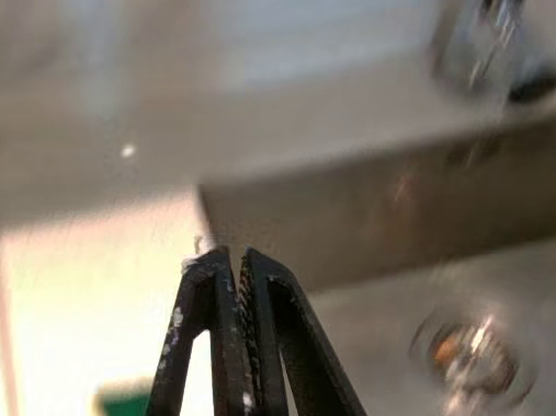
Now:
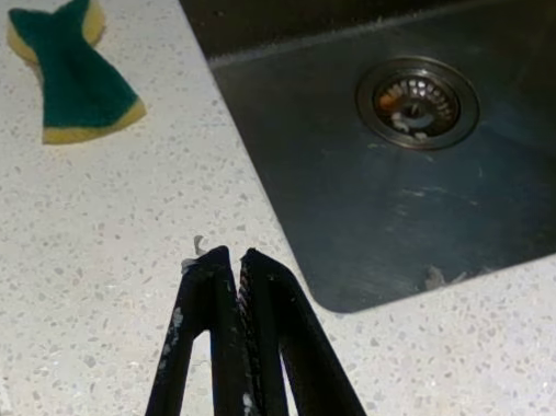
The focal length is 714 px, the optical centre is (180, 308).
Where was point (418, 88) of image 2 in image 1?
[477, 336]
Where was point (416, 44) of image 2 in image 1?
[476, 290]
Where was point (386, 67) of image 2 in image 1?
[449, 311]
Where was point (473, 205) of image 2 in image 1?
out of view
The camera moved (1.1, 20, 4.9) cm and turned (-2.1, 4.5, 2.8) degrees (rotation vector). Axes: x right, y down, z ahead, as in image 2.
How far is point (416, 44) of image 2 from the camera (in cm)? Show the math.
In image 1: (476, 290)
Lens distortion: small
Without the rotation = (476, 290) rotated by (2.1, -4.5, -2.8) degrees = (411, 252)
Parallax in y = 252 - 44 = 208 px
Pixels from centre = 252 - 308 = -56 px
Depth = (focal length * move down - pixels from centre * move ahead) / parallax = (714 * 20 - (-56) * 4.9) / 208 = (14280 - (-274.4)) / 208 = 14554.4 / 208 = 70.0 cm
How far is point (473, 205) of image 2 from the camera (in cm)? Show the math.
In image 1: out of view, so can't triangulate
Estimated depth ≈ 60.6 cm
